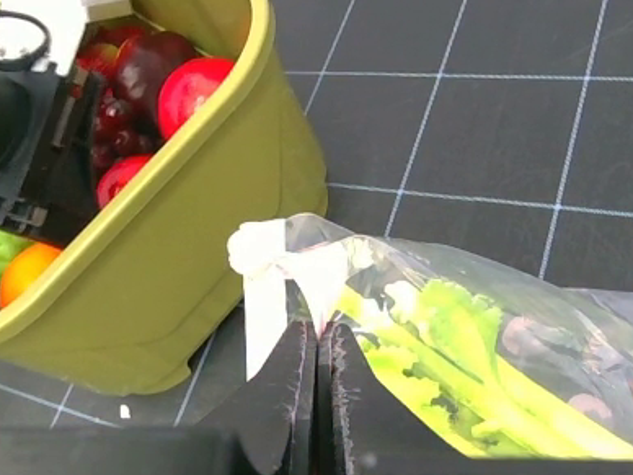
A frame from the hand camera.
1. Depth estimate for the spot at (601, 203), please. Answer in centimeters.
40.0
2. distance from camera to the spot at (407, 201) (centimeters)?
45.4
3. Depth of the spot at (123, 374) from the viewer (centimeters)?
40.5
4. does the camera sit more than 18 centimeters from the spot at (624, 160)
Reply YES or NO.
YES.
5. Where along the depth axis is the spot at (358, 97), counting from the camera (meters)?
0.520
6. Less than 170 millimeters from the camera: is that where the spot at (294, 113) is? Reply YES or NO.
NO.
